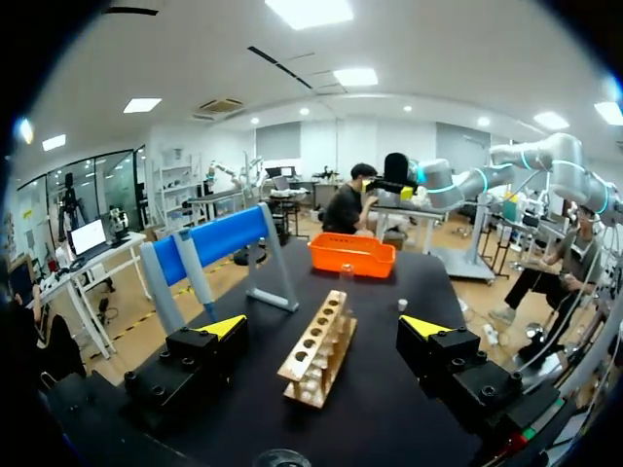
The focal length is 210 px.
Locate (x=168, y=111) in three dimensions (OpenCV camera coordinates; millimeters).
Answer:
(-2932, -2545, 2520)

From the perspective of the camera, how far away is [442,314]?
1.533 ft

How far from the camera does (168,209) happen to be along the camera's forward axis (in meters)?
3.455

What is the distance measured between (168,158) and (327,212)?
4.035m

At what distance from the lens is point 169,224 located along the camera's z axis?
3536 mm

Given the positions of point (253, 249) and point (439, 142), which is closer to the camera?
point (253, 249)

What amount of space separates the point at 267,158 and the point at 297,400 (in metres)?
6.552

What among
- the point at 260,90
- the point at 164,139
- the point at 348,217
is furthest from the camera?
the point at 164,139

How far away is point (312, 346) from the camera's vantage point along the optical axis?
1.053 feet

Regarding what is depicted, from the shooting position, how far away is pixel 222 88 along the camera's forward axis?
2338 mm

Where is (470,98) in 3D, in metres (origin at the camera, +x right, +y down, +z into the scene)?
(2.612, -2.544, 2.212)

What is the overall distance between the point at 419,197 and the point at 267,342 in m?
2.425

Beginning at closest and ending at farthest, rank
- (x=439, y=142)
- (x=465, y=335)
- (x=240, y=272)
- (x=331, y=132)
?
1. (x=465, y=335)
2. (x=240, y=272)
3. (x=439, y=142)
4. (x=331, y=132)

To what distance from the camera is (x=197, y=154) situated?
13.318 feet

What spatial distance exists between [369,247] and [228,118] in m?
4.897

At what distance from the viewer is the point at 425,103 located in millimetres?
2967

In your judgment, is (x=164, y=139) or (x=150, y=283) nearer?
(x=150, y=283)

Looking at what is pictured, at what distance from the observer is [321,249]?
26.92 inches

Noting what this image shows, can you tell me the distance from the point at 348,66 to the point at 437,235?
321.3cm

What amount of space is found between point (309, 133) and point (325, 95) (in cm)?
203.9

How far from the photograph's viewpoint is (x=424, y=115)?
3717 millimetres

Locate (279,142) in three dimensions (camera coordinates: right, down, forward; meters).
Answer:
(-1.248, -3.031, 5.582)
